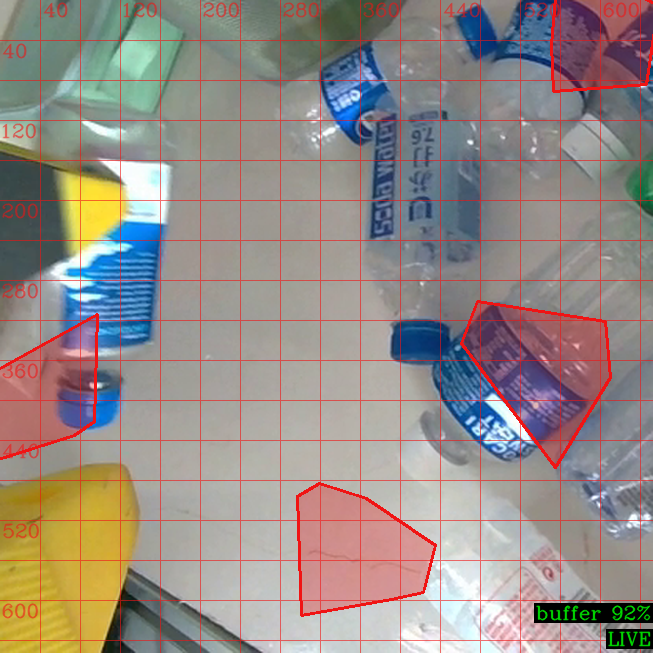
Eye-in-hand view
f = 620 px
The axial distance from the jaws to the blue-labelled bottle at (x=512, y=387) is 14.8 cm.
